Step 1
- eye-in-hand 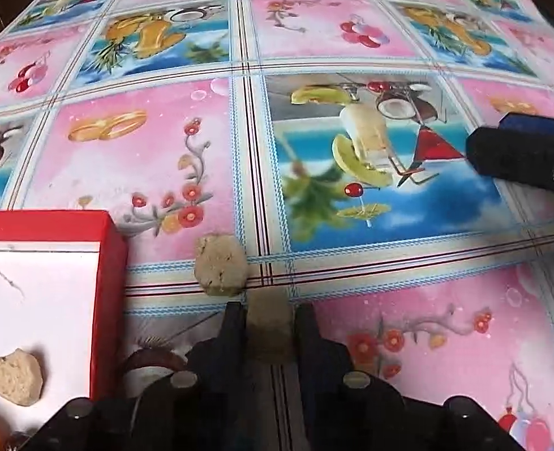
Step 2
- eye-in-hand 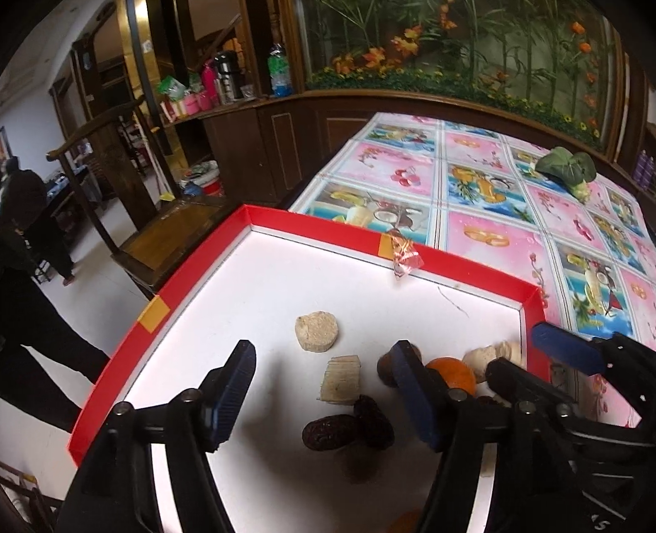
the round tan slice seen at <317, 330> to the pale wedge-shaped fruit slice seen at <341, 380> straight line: 1.5 inches
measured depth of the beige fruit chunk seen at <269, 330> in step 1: 4.5 inches
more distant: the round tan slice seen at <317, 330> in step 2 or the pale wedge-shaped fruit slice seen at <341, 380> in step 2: the round tan slice
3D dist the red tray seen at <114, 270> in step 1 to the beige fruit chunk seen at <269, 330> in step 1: 2.5 inches
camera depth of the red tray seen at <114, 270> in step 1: 4.9 inches
